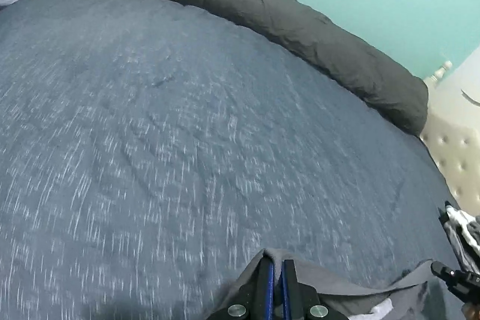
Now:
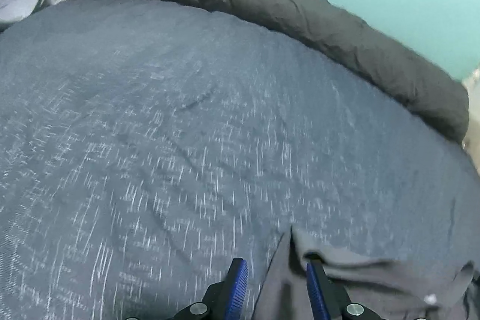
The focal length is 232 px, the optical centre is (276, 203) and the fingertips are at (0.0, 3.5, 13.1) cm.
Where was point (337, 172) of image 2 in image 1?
[276, 140]
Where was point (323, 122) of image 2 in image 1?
[271, 103]
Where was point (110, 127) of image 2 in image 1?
[95, 96]
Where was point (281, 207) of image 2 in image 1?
[223, 160]
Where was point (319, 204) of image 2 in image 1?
[256, 161]
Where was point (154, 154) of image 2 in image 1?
[128, 116]
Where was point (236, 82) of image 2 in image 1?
[197, 68]
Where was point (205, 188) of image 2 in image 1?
[164, 141]
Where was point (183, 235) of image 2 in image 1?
[145, 171]
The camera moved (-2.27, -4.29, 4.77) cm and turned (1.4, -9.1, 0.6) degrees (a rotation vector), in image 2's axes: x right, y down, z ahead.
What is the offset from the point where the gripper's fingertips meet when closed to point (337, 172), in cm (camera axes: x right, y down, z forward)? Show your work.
Same point in image 1: (276, 140)
Lens distortion: small
Without the rotation = (276, 140) rotated by (-1.4, 9.1, -0.6) degrees = (312, 145)
Parallax in y = 145 − 172 = -27 px
Pixels from centre = 145 − 203 = -58 px
Depth = (focal length × move down − pixels from centre × move ahead) / parallax = (232 × (-4.29) − (-58) × 4.77) / (-27) = (-995.28 − (-276.66)) / (-27) = -718.62 / (-27) = 26.6 cm
Right of the camera ≈ 7.2 cm
Down from the camera ≈ -3.7 cm
Offset = (right, down, depth) − fingertips = (7.2, -3.7, 26.6) − (0.0, 3.5, 13.1) = (7.2, -7.2, 13.5) cm
Between the fingers? no
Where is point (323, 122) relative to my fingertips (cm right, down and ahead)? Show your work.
Same point in image 1: (271, 103)
Lens distortion: too large to triangulate
Depth ≈ 33.0 cm
Right of the camera ≈ 7.1 cm
Down from the camera ≈ -12.2 cm
Offset = (right, down, depth) − fingertips = (7.1, -12.2, 33.0) − (0.0, 3.5, 13.1) = (7.1, -15.7, 19.9) cm
Between the fingers? no
